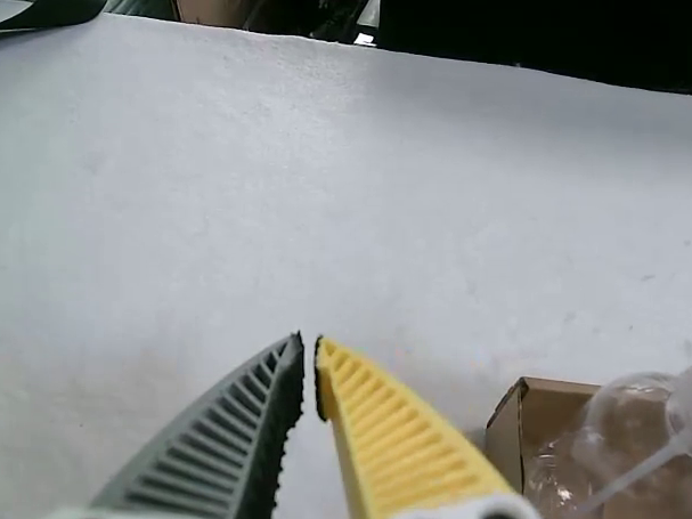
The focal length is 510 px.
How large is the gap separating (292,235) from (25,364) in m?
0.135

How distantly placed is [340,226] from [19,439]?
17.3 centimetres

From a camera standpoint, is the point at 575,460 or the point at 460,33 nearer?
the point at 575,460

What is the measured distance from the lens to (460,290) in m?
0.260

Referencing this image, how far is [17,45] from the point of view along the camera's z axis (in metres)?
0.342

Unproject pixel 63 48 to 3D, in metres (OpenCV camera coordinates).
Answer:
(-0.188, -0.140, 0.343)

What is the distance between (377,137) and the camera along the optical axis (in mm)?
322

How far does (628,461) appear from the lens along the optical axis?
14.9 cm

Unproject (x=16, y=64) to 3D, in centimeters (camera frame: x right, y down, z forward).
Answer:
(-21.3, -12.6, 33.2)

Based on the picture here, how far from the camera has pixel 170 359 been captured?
0.228 metres

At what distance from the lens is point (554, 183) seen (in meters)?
0.307

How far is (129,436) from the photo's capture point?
0.681 feet

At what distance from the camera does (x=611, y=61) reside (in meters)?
0.469

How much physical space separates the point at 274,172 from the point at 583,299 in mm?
180

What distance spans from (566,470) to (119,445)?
6.59 inches

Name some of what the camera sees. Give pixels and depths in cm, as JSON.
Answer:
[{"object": "box", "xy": [522, 415], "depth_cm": 18.9}]

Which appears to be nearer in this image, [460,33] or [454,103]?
[454,103]

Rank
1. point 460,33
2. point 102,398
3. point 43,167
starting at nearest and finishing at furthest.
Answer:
point 102,398 → point 43,167 → point 460,33
